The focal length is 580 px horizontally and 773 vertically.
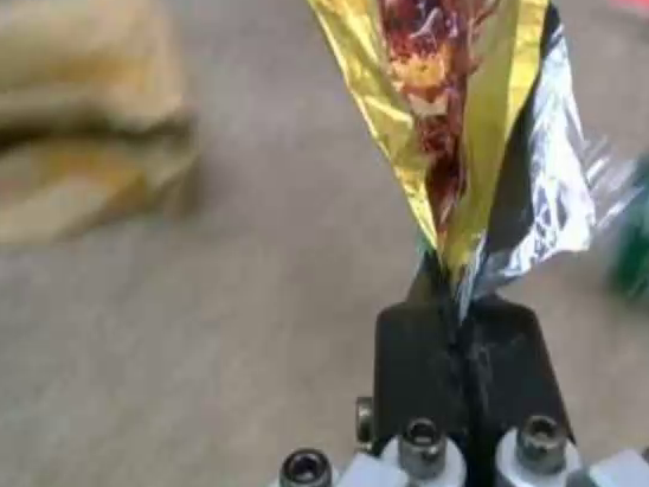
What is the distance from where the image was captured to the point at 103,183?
339mm

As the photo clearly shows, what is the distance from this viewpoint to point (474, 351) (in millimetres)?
110

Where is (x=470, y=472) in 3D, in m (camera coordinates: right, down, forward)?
(0.026, 0.030, 0.098)

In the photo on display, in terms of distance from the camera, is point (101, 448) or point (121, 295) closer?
point (101, 448)

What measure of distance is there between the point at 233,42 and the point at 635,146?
0.968 ft

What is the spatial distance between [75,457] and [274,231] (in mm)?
136

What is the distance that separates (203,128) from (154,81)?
0.255 feet

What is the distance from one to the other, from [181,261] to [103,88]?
7.7 cm

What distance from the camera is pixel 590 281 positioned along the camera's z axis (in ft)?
1.08

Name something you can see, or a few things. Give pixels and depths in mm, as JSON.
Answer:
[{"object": "brown paper bag", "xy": [0, 164], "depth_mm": 343}, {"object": "floor", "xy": [296, 174], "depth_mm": 368}]

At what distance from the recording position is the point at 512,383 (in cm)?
10.3

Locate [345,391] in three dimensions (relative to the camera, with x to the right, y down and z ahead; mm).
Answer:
(11, 56, 288)

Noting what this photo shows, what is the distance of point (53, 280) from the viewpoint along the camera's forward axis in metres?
0.32

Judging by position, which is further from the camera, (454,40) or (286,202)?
(286,202)

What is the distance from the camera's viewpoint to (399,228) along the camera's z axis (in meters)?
0.35

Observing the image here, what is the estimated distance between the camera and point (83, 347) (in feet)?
0.98

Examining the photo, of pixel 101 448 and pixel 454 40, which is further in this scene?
pixel 101 448

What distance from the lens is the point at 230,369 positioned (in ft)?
0.97
